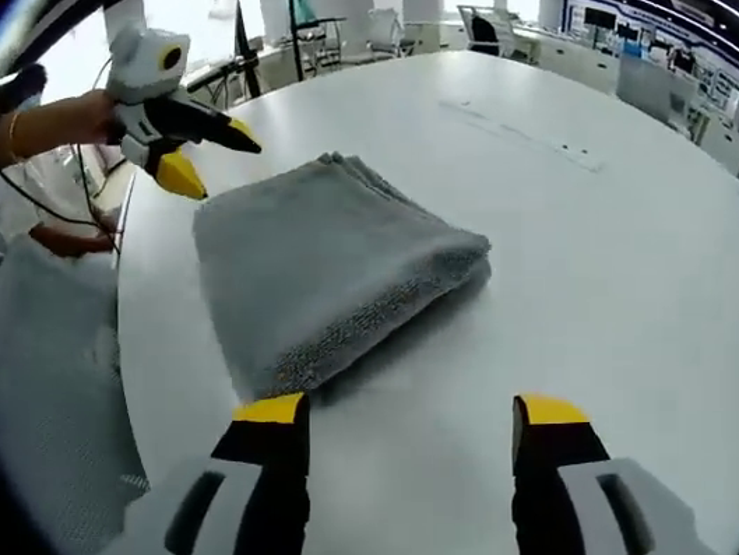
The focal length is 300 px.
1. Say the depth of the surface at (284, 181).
0.243 meters.
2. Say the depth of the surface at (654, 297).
0.167 meters.
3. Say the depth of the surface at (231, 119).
0.253 meters.
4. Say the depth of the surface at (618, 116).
0.425 meters.
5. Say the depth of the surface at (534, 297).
0.191 meters.
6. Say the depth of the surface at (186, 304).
0.232 meters.
